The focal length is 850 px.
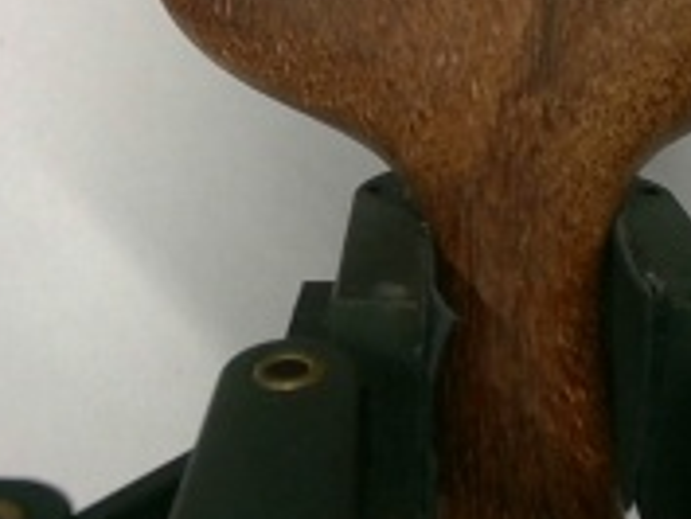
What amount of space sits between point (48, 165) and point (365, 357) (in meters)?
0.112

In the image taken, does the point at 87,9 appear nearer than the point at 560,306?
No

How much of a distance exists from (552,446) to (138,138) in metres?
0.112

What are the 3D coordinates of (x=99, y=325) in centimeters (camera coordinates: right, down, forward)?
(-4.4, 1.2, 16.1)

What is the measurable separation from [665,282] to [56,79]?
134mm

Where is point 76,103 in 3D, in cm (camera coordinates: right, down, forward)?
(-5.2, -3.1, 16.9)

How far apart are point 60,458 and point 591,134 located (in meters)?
0.116

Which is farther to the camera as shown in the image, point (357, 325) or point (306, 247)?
point (306, 247)

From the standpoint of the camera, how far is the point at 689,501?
76mm

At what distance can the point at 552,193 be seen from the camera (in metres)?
0.084

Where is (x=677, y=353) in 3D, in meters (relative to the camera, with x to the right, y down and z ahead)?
(0.028, 0.008, 0.071)

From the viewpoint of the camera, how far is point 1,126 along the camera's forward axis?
0.171 metres

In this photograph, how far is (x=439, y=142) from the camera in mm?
86

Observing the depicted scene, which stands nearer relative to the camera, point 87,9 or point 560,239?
point 560,239

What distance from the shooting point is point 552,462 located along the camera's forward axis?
80 mm

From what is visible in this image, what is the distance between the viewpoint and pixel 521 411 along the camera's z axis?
0.268 feet

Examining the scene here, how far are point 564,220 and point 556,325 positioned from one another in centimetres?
1.1

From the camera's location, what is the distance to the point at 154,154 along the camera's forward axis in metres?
0.165

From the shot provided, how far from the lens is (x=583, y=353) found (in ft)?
0.271

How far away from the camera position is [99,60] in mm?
170

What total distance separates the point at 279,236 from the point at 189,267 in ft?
0.057
